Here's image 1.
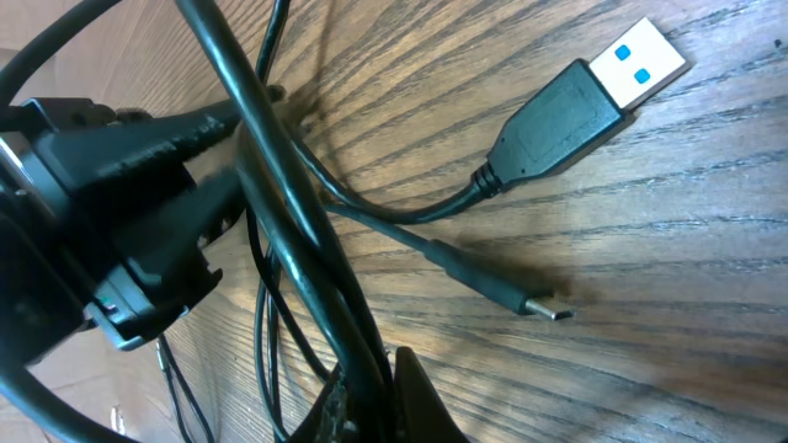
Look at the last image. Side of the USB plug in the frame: right.
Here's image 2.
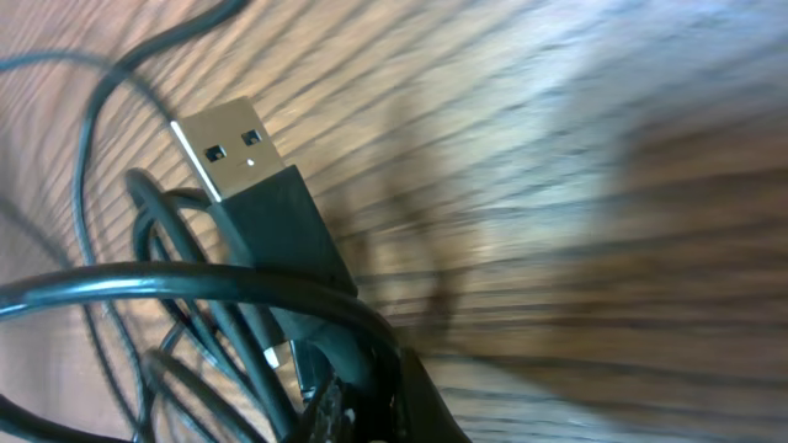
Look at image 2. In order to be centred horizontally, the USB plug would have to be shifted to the right.
